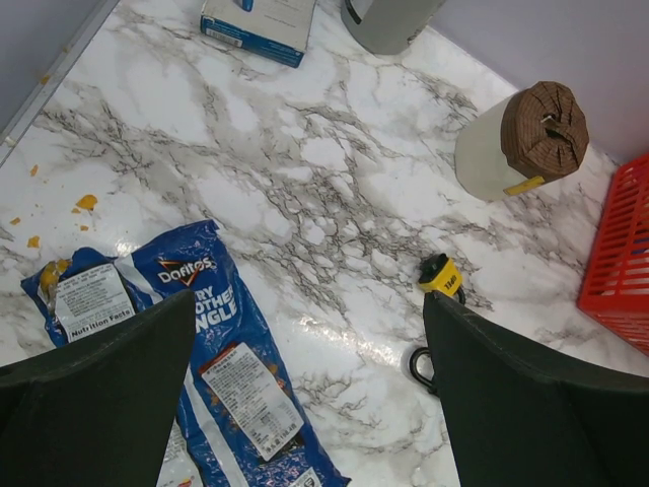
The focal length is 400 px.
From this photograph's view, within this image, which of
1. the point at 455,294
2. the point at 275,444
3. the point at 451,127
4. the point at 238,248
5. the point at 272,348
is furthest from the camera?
the point at 451,127

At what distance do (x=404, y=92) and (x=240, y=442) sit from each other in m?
0.449

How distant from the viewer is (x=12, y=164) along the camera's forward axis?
0.360m

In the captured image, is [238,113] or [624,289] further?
[624,289]

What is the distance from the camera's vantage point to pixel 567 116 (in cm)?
45.0

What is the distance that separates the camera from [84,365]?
0.080m

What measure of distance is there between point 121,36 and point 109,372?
1.441 feet

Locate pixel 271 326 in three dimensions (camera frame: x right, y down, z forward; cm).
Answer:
(-5.9, 8.1, 41.6)

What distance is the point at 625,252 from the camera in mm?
529

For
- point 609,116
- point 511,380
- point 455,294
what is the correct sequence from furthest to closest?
point 609,116, point 455,294, point 511,380

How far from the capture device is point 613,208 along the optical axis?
1.930 feet

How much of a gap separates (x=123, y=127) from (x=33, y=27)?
0.350ft

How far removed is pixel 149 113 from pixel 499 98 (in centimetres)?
47.2

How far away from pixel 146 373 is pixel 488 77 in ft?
2.020

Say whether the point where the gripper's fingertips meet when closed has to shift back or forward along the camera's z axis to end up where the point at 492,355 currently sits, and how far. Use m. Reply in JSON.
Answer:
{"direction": "back", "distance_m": 0.062}

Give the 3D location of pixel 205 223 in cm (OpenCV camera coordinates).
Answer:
(-11.1, -2.3, 36.3)

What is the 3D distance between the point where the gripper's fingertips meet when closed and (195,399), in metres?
0.254

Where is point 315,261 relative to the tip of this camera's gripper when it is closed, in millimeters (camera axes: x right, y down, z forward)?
(-6, -4, 294)

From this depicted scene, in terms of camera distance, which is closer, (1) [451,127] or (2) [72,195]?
(2) [72,195]

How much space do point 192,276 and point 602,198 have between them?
61.9cm

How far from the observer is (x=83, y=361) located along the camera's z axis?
82 millimetres

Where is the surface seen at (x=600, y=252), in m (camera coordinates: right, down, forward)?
(0.395, 0.005, 0.568)

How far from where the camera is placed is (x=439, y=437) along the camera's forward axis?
1.509 feet

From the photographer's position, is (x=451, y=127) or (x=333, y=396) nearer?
(x=333, y=396)

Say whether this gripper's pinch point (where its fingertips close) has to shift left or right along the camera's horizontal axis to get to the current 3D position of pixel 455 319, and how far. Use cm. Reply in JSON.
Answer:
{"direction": "right", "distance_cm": 4.3}

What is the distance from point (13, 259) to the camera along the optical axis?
34.9cm

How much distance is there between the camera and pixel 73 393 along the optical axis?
7.6 centimetres
